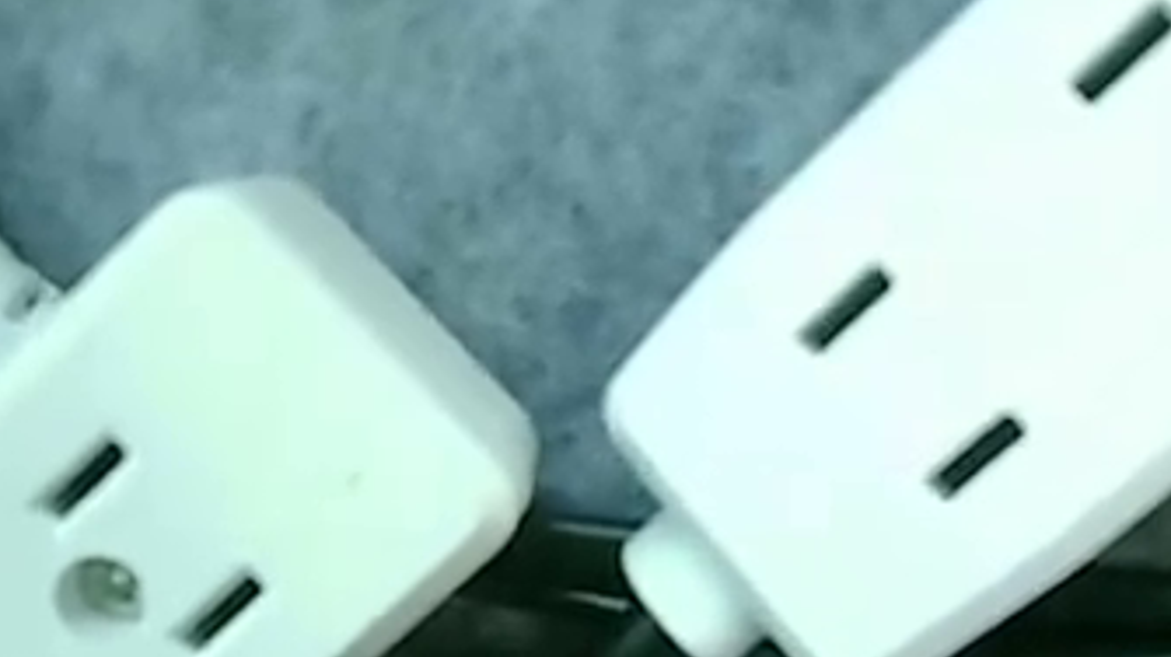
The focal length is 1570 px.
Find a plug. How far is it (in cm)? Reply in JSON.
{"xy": [1144, 190], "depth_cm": 10.8}
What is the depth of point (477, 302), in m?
0.159
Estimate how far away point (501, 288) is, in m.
0.158
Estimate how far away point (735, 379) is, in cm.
11.8
